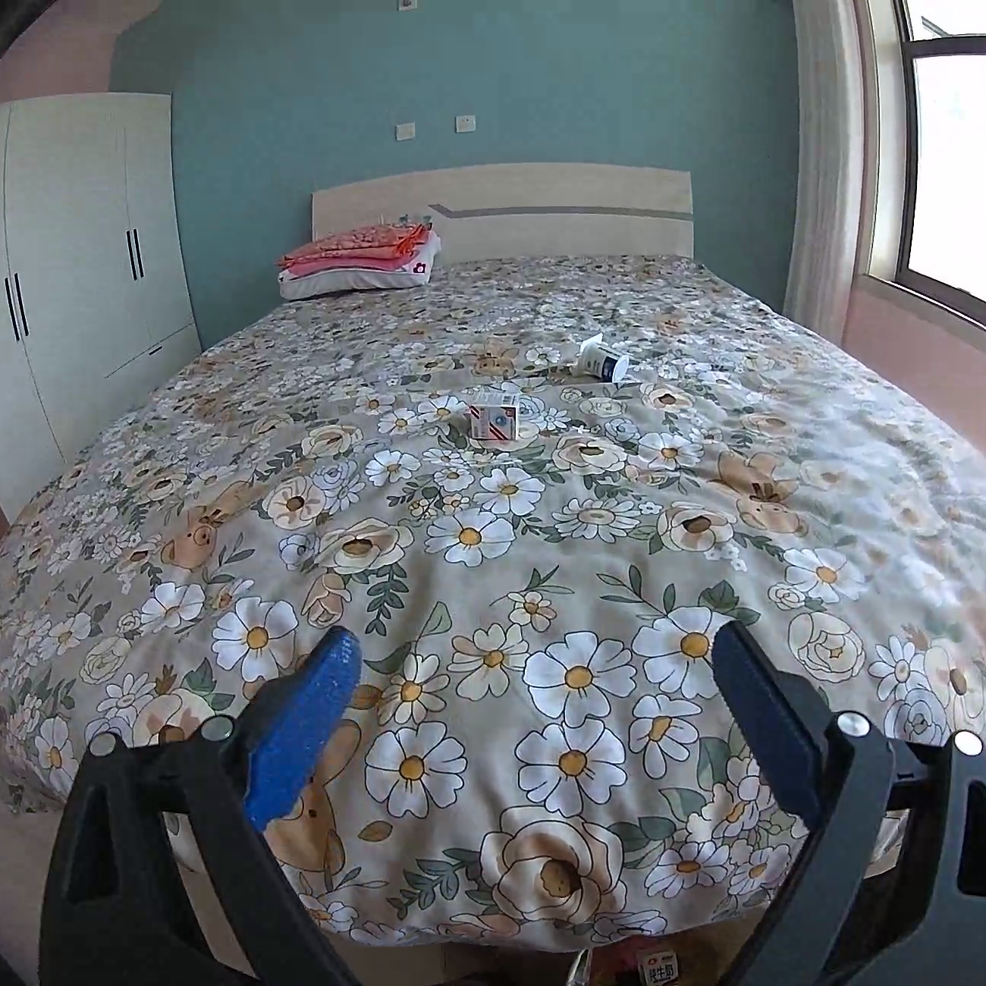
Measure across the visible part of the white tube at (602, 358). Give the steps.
Actual span ~ 7.7 cm
Edge pixels: (579, 352), (627, 365)
Span in the image = sqrt((627 - 579)**2 + (365 - 352)**2) = 50 px
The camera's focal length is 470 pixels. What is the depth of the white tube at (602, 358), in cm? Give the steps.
Depth = focal length * actual span / span in the image = 470 * 7.7 / 50 = 72.4 cm
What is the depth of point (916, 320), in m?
1.189
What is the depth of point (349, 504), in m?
0.458
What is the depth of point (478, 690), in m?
0.277
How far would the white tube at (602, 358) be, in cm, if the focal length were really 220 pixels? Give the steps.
Depth = focal length * actual span / span in the image = 220 * 7.7 / 50 = 33.9 cm
